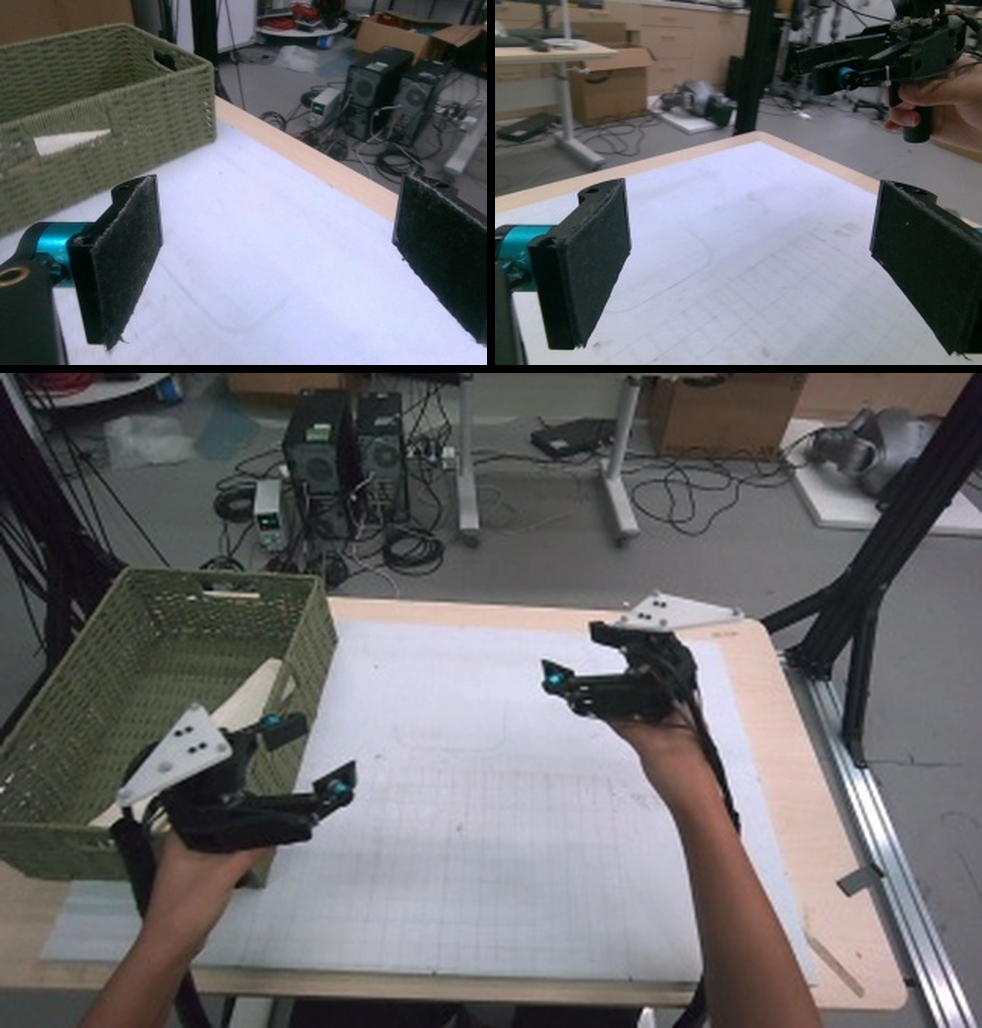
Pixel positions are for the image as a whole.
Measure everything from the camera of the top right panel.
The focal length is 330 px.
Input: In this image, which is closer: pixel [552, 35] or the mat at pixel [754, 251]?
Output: mat at pixel [754, 251]
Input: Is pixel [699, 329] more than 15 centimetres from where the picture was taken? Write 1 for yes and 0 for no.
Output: 1
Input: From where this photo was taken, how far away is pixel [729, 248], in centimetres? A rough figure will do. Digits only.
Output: 41
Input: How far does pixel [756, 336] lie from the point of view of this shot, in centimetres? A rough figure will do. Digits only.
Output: 30
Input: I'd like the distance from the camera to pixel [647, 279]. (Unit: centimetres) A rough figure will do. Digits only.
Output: 35
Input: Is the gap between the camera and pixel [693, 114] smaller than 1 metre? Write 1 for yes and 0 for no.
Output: 0
